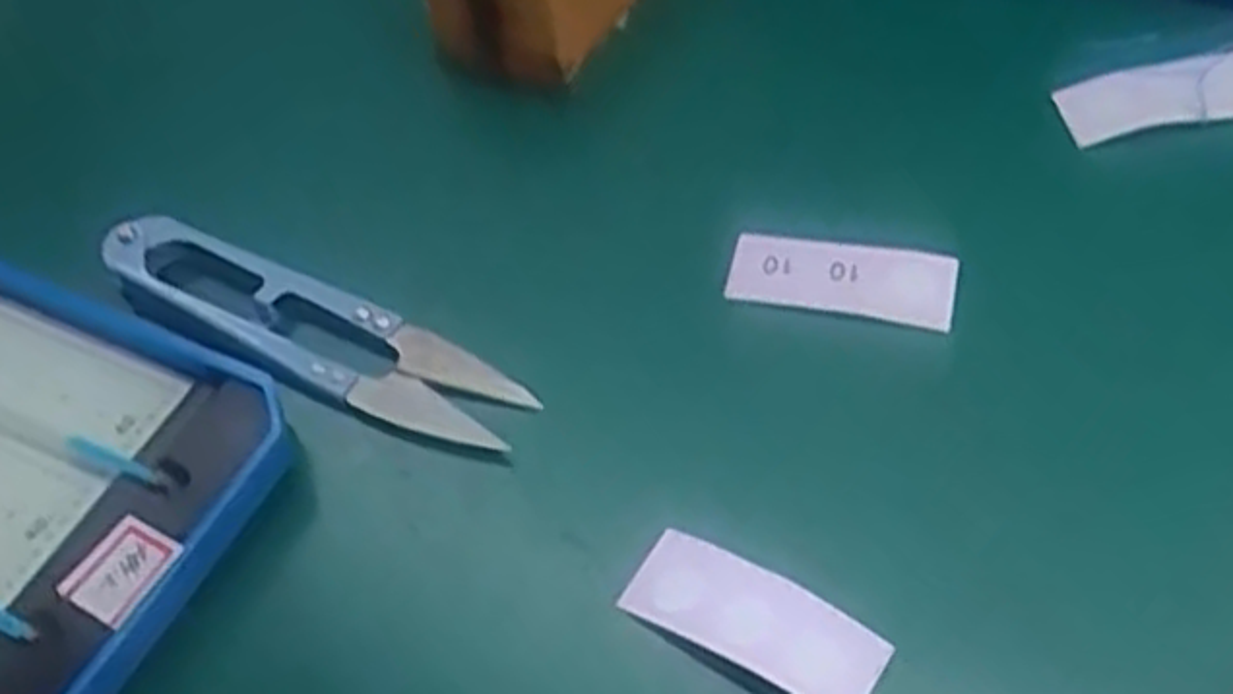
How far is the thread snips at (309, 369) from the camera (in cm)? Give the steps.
Opposite edges: (110, 228), (542, 408)
True size ≈ 9.7 cm
Apparent size = √((542 - 110)² + (408 - 228)²) = 468 px
Focal length ≈ 1280 px
Depth = focal length × true size / apparent size = 1280 × 9.7 / 468 = 26.5 cm
